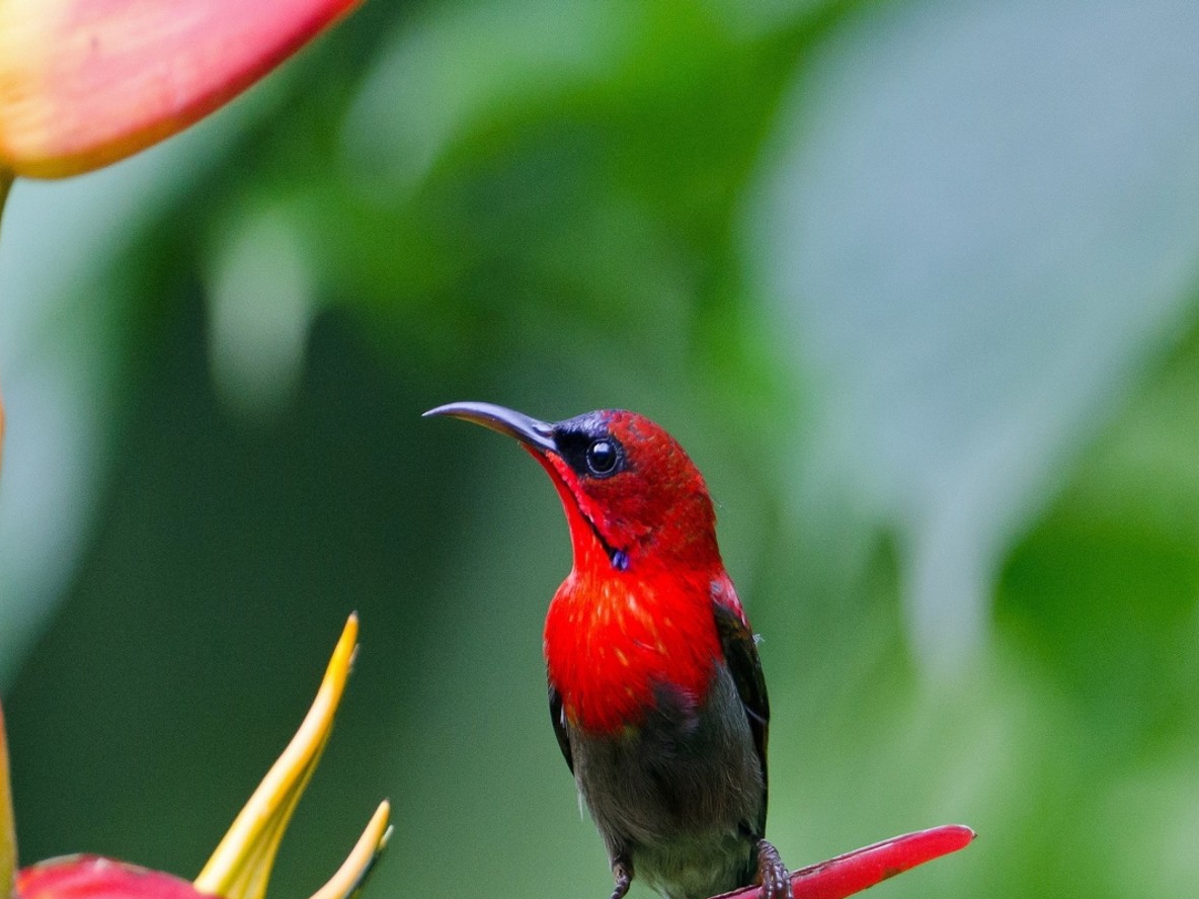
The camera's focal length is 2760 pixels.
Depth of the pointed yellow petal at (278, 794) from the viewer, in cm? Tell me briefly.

The distance from the camera to the pointed yellow petal at (278, 794) is 35.7 centimeters.

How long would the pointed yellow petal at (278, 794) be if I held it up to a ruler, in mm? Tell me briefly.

Judging from the image, the pointed yellow petal at (278, 794) is about 39 millimeters long.

